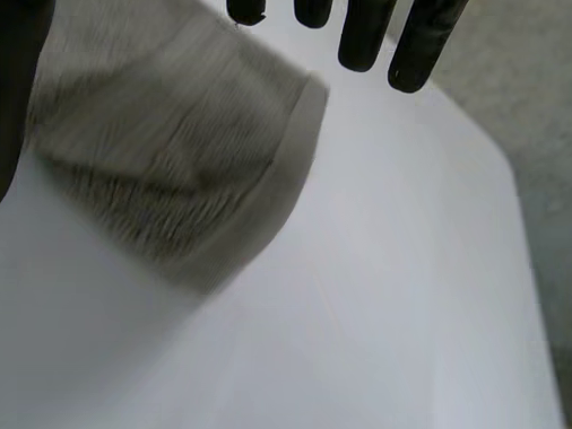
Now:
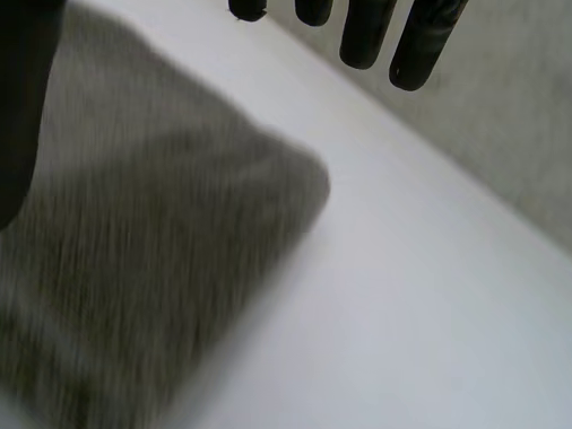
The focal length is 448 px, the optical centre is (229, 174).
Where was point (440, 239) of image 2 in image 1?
[302, 52]
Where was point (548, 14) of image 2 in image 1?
out of view
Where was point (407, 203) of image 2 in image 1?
[275, 17]
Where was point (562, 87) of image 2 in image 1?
out of view
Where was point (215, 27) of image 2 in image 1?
out of view
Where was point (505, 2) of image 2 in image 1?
out of view
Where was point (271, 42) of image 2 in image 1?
out of view
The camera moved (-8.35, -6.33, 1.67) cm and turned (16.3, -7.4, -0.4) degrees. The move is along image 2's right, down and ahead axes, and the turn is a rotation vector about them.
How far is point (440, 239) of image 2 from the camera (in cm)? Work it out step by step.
Same point in image 1: (302, 52)
Lens distortion: small
Corrected for the turn = (302, 52) rotated by (-16.3, 7.4, 0.4) degrees = (360, 182)
Parallax in x = 360 − 440 = -80 px
Pixels from centre = 360 − 229 = 131 px
Depth = (focal length × move right − pixels from centre × move ahead) / parallax = (448 × (-8.35) − 131 × 1.67) / (-80) = (-3740.8 − 218.77) / (-80) = -3959.57 / (-80) = 49.5 cm
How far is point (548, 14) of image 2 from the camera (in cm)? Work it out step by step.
Same point in image 1: out of view, so can't triangulate
Depth by eye ≈ 53.7 cm
